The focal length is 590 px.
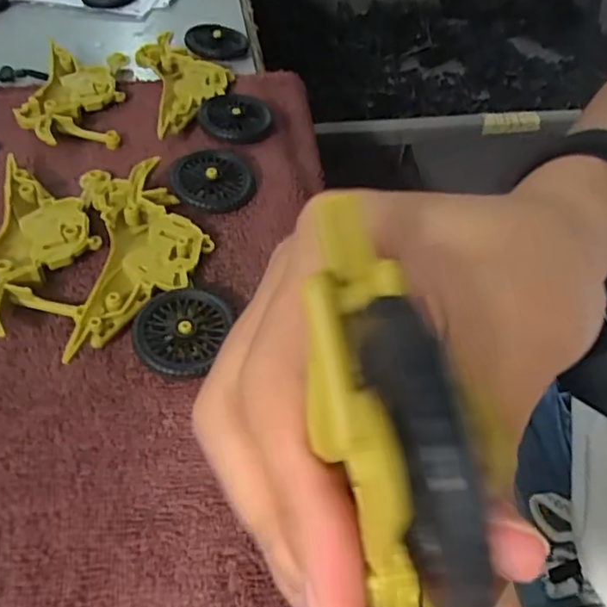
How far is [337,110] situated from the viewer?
0.586 metres

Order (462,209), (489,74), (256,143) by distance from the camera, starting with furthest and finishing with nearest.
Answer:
(489,74) > (256,143) > (462,209)

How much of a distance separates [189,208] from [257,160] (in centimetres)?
5.0

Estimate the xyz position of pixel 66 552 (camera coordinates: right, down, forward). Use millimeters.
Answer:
(-71, 74, 178)

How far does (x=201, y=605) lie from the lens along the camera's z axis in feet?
0.556

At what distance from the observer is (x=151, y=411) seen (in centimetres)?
20.7

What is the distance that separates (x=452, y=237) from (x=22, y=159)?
0.250m

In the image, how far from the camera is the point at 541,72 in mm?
606

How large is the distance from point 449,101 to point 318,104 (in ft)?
0.449

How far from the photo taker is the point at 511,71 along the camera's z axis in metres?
0.621

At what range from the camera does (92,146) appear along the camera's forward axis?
30.1 centimetres

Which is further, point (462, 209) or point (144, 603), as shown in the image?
point (144, 603)

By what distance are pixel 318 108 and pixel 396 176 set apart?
0.501 ft

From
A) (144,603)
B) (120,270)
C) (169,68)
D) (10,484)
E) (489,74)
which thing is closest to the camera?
(144,603)

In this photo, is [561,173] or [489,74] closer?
[561,173]

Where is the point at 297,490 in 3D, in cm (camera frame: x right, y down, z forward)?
(-0.1, 3.1, 10.1)

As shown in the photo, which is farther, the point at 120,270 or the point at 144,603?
the point at 120,270

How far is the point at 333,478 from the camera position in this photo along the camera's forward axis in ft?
0.337

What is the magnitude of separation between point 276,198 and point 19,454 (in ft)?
0.491

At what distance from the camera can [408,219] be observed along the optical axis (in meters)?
0.127

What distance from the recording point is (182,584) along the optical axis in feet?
0.568

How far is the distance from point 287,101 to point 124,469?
0.726ft

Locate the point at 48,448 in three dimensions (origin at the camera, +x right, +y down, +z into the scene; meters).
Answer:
(-0.085, 0.048, 0.198)
